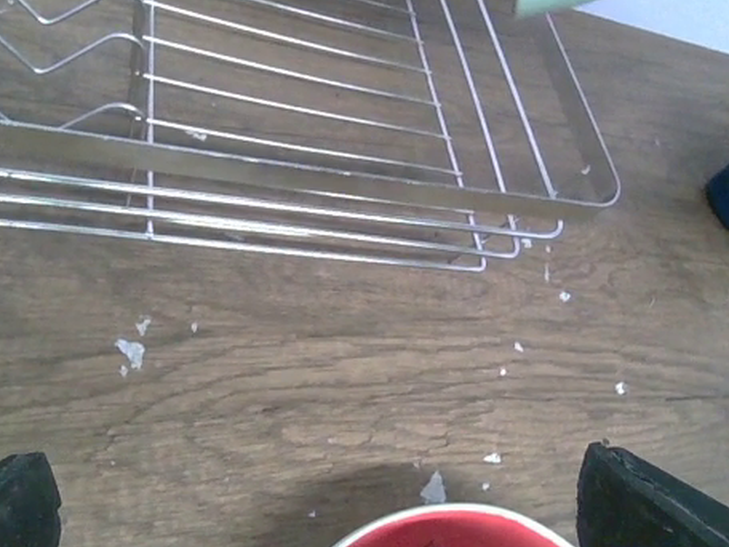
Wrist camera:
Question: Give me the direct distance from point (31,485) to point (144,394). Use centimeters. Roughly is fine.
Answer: 20 cm

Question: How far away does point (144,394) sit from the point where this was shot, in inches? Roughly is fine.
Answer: Roughly 11 in.

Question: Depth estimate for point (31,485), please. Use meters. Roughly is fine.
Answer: It's roughly 0.08 m from the lens.

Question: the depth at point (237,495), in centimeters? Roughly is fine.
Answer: Its depth is about 28 cm.

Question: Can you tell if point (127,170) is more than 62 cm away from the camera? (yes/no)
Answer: no

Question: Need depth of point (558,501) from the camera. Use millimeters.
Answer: 350 mm or so.

